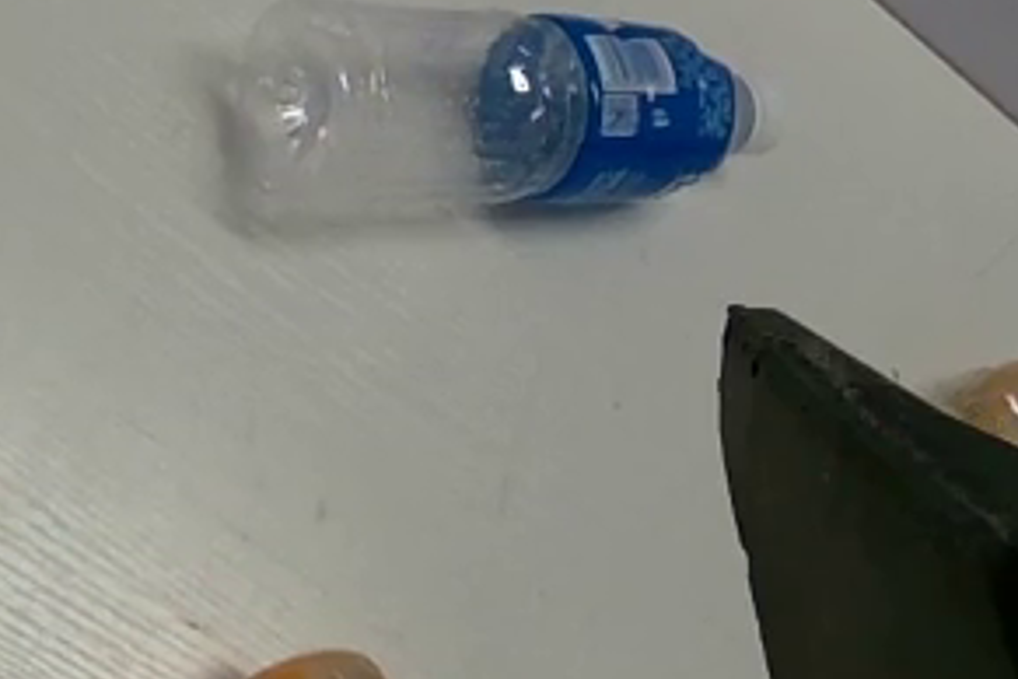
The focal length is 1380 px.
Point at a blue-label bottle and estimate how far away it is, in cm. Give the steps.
Pixel: (498, 113)
Opposite edges: (218, 124), (744, 79)
Size in pixels = √((744 - 218)² + (124 - 79)²) = 528 px
True size ≈ 18.3 cm
Depth = focal length × true size / size in pixels = 1380 × 18.3 / 528 = 47.8 cm
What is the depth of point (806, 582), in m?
0.117
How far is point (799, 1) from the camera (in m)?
0.600
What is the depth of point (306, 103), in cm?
46.0
